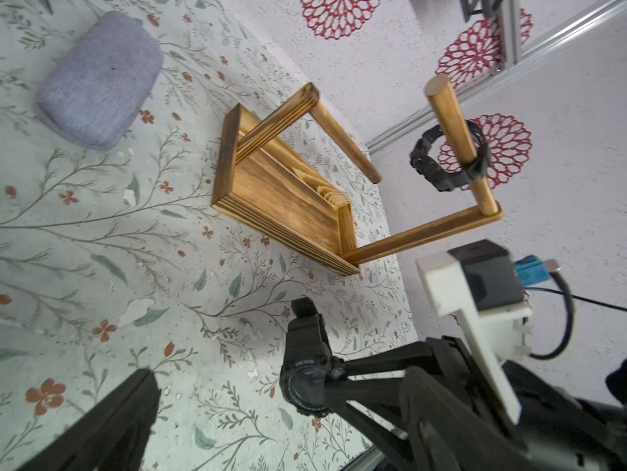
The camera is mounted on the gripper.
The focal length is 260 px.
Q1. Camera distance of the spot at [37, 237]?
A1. 16.5 centimetres.

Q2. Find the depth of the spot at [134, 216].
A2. 22.2 centimetres.

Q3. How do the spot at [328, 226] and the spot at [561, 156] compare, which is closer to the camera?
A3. The spot at [328, 226].

